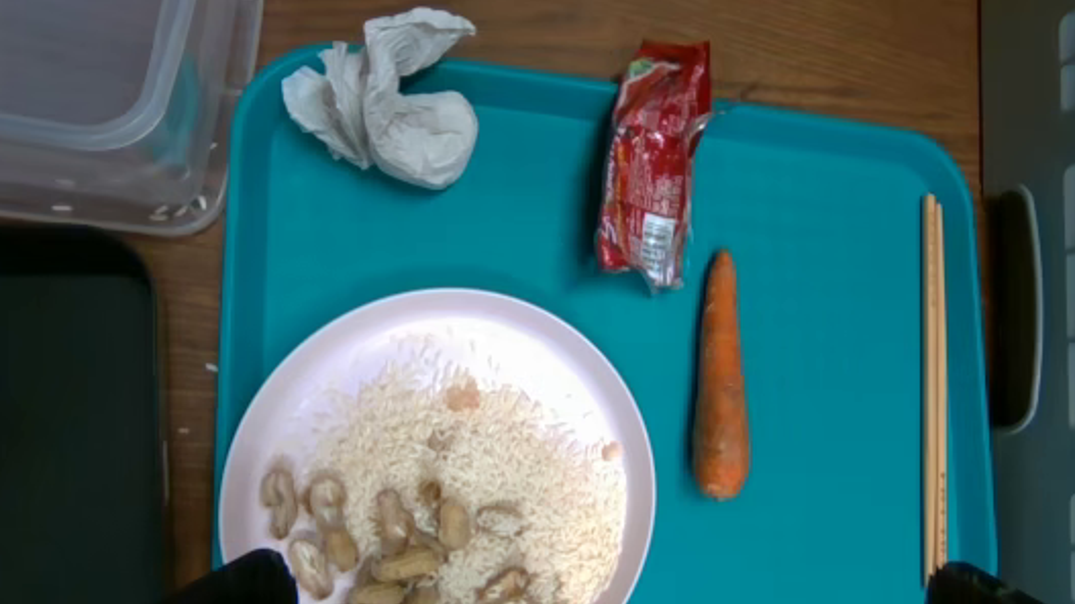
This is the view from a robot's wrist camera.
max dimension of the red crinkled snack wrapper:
4.6 inches
